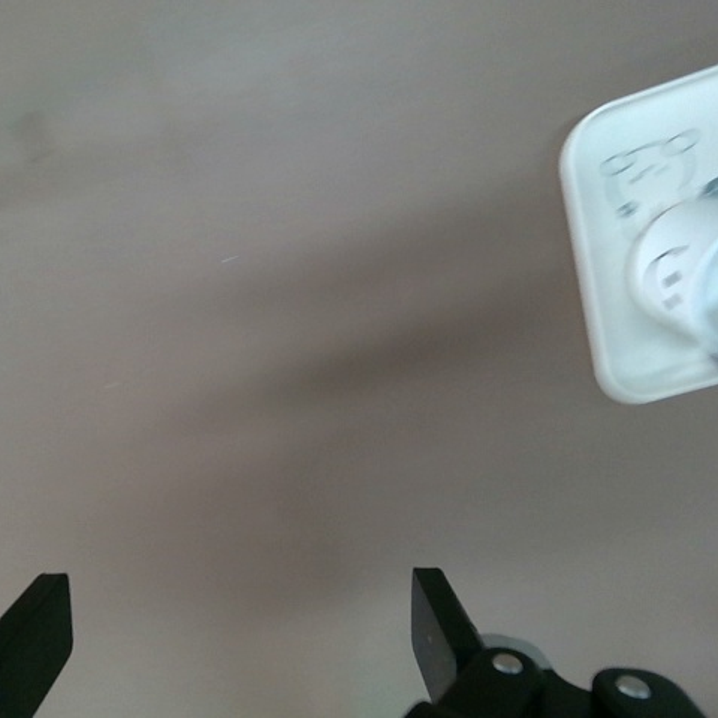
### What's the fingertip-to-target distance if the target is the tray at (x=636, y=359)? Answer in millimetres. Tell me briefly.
The distance from the fingertips to the tray at (x=636, y=359) is 394 millimetres.

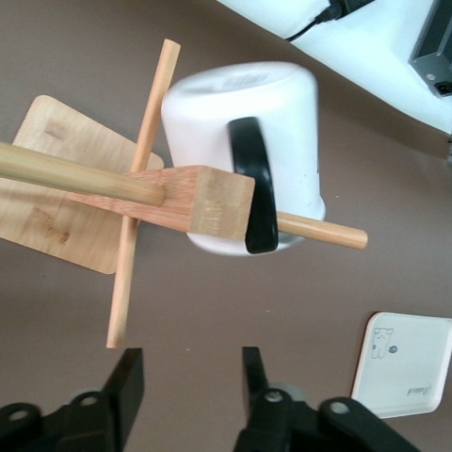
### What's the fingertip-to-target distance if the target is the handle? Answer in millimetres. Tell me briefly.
The distance from the fingertips to the handle is 83 millimetres.

